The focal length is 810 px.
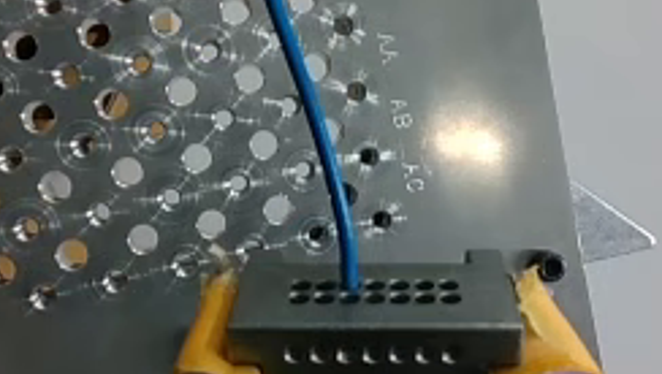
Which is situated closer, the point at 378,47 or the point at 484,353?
the point at 484,353

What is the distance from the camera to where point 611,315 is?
0.946ft

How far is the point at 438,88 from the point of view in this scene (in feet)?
0.814

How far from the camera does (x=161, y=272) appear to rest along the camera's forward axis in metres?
0.240

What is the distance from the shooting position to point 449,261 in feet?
0.827

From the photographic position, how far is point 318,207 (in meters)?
0.245

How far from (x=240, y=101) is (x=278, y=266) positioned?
0.114m

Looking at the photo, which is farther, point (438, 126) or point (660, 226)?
point (660, 226)

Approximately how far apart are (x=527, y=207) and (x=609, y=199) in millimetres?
45

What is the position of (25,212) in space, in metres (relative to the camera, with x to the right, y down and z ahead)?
(-0.086, 0.007, 0.234)

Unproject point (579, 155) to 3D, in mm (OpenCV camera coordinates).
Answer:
(86, -11, 279)

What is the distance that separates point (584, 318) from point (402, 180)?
74mm

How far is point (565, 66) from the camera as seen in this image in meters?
0.274

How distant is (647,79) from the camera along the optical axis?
0.280 m

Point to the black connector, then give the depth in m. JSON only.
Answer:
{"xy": [373, 315], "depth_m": 0.119}

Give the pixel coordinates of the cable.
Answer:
(291, 44)

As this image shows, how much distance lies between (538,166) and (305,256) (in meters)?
0.078

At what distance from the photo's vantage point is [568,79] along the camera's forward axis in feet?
0.901

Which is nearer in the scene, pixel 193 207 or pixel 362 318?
pixel 362 318
